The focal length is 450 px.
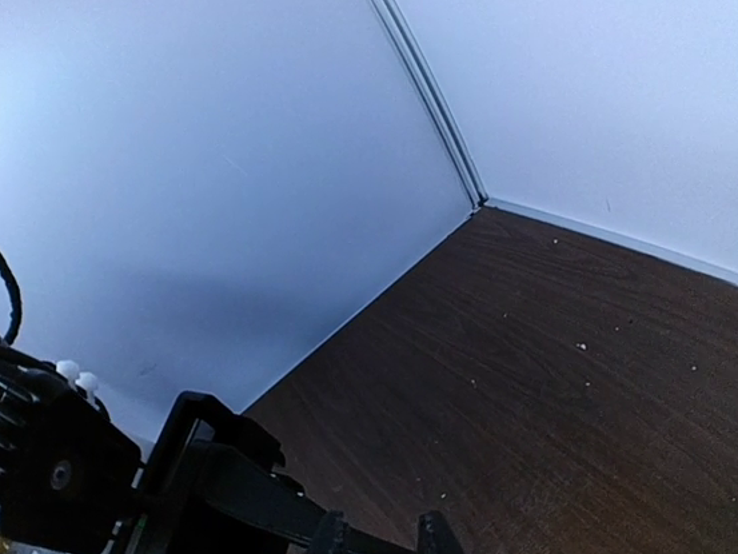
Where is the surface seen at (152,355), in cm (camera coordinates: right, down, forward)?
(-35.2, 12.6, 67.2)

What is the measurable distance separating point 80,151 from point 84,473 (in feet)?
2.002

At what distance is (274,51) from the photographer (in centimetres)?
63.4

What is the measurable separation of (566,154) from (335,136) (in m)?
0.369

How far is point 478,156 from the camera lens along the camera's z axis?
812 mm

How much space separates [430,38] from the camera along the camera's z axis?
2.228 ft

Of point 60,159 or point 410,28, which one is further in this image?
point 410,28

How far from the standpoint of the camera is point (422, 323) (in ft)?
2.190

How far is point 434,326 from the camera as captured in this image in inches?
25.68

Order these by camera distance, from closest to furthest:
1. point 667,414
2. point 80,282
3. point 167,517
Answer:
point 167,517
point 667,414
point 80,282

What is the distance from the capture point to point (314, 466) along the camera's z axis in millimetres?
556

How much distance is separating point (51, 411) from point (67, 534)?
35mm

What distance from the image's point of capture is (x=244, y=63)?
0.619 m

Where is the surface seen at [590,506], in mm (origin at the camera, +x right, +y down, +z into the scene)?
(208, 214, 351)

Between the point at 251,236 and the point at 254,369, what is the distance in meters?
0.233

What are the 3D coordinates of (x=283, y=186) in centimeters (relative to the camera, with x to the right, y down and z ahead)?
(-13.7, -14.5, 70.8)

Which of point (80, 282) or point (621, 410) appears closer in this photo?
point (621, 410)

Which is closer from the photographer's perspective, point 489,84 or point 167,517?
point 167,517

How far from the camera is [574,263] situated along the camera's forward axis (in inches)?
23.76

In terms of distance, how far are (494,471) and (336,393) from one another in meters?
0.277

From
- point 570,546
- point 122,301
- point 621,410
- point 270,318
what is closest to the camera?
point 570,546

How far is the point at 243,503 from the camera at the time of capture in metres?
0.120

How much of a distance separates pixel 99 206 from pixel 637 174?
748 mm
